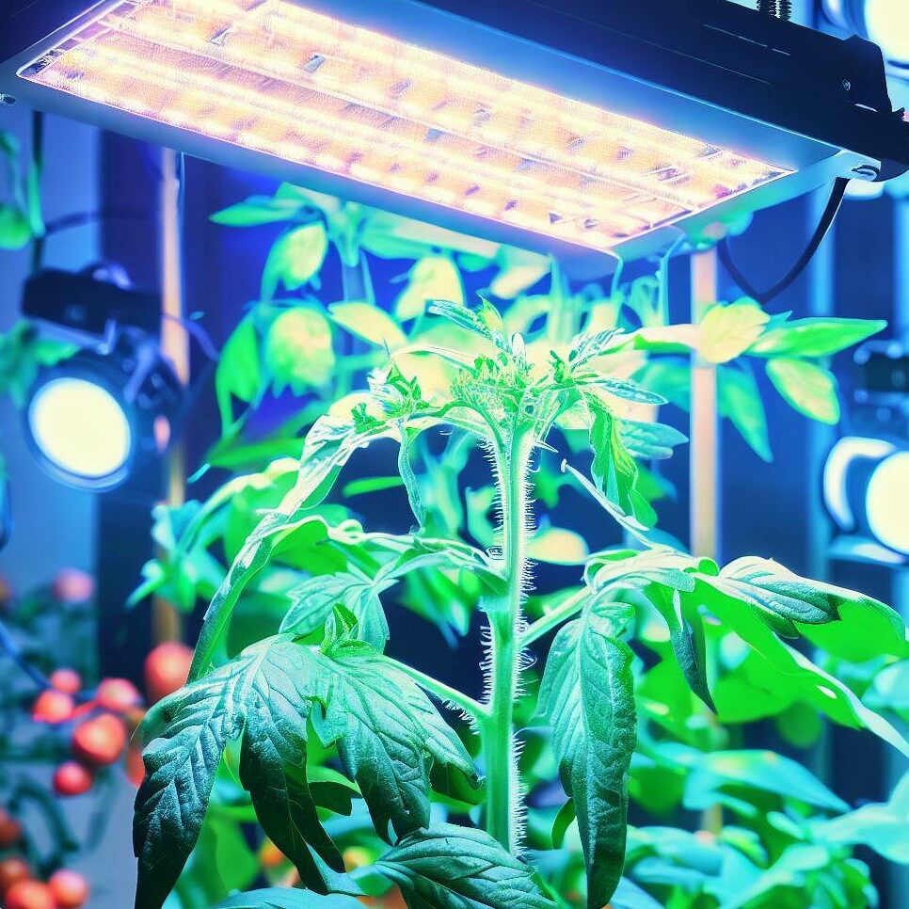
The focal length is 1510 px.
Does the circular lamp lens located at (80, 429) fit in 0.2 ft of space side to side?
Answer:
Nope
In this image, is the vertical grow pole located at (703, 455) narrower than 0.03 ft?
Answer:
Nope
Let me know the depth of the red tomato fruit located at (167, 670). Measure in feet. Round it.
Answer:
4 ft
Estimate the camera's range to the vertical grow pole located at (703, 455). Measure in feet. Round it.
Answer:
5 ft
Could you estimate how far the hanging cable located at (802, 259) is from the camera (feet)? Round it.
Answer:
4 ft
Estimate how far from the lens the circular lamp lens located at (80, 429) is. Measure in feet. Round it.
Answer:
4 ft
